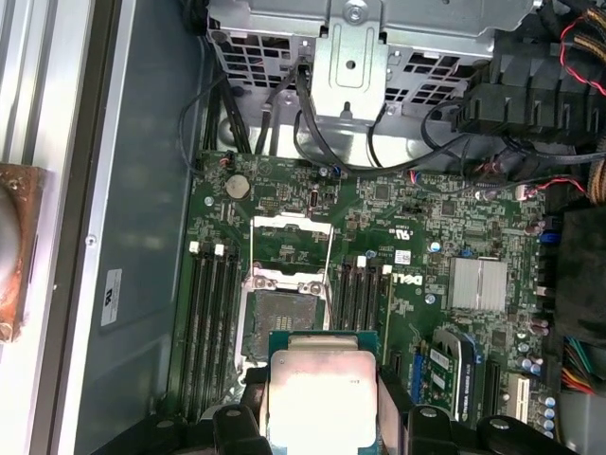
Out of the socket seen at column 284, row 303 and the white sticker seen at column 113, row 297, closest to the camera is the white sticker.
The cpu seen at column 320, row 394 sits 15.0 cm from the camera.
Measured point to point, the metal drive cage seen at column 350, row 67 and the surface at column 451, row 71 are 8.1 cm apart.
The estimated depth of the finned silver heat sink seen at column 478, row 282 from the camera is 30.7 cm.
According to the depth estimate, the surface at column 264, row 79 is 31.8 cm from the camera.
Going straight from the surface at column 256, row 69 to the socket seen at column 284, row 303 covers 19.2 cm.
